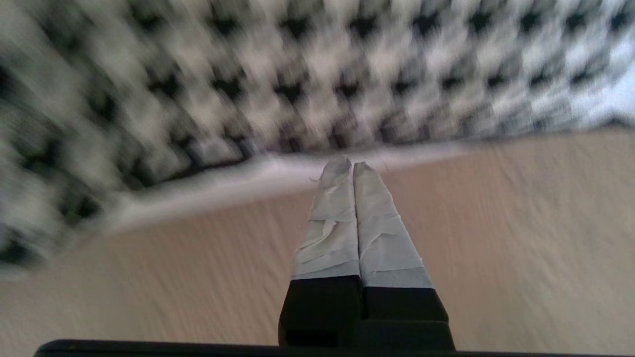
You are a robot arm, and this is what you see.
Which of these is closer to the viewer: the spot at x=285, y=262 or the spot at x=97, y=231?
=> the spot at x=97, y=231
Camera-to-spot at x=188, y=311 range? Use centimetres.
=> approximately 26.5 centimetres
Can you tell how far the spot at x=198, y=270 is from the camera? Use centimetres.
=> approximately 26.4 centimetres
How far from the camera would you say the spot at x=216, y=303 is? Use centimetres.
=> approximately 27.1 centimetres
